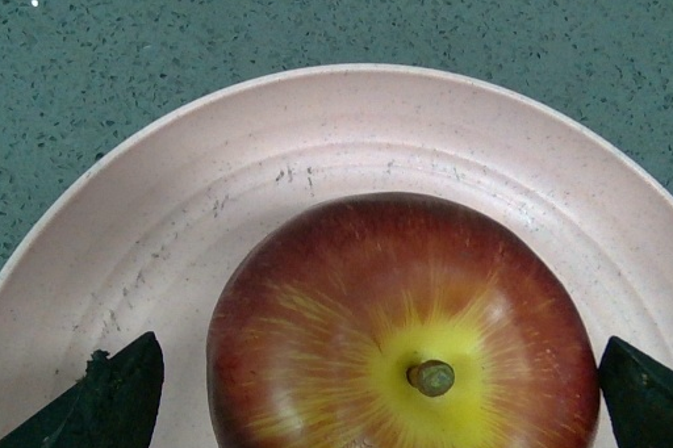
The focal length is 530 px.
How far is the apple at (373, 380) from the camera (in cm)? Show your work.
Real span ≈ 7.0 cm
Opposite edges: (208, 380), (596, 380)
Span in the image = 596 - 208 = 388 px
Depth = focal length * real span / span in the image = 530 * 7.0 / 388 = 9.6 cm
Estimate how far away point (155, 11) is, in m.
0.194
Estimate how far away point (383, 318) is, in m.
0.087
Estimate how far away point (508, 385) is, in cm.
8.8
